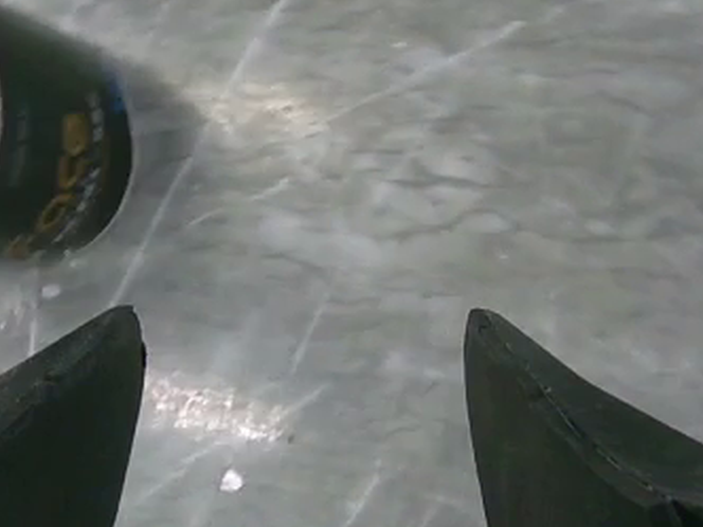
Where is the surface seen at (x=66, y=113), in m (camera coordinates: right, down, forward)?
(-0.094, -0.050, 0.269)

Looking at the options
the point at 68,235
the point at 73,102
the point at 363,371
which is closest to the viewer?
the point at 73,102

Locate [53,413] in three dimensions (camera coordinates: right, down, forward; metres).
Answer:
(-0.037, 0.019, 0.103)

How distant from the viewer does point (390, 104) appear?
1.040 feet

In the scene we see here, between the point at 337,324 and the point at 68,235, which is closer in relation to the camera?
the point at 68,235

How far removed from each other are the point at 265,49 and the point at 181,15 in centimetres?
3.8

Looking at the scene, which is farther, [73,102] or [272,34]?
[272,34]

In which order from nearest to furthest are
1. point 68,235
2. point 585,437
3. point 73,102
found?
point 585,437, point 73,102, point 68,235

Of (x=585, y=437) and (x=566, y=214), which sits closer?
(x=585, y=437)

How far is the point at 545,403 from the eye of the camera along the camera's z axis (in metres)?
0.100

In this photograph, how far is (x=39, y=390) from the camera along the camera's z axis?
0.335ft

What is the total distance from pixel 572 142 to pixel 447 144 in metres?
0.046

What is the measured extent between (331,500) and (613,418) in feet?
0.802

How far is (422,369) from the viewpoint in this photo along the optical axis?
31.9 cm

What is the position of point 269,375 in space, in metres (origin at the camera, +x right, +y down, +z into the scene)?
(-0.032, 0.044, 0.327)

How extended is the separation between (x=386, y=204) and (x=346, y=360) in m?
0.062

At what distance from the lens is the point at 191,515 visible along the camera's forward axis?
0.334 metres

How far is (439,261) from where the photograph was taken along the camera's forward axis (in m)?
0.317

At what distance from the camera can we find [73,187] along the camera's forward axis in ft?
0.924

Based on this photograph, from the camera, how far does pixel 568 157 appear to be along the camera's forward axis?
0.309 meters

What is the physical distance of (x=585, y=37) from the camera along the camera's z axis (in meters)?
0.306

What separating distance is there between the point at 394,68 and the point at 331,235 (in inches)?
2.70

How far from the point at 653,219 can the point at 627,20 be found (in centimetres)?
7.4
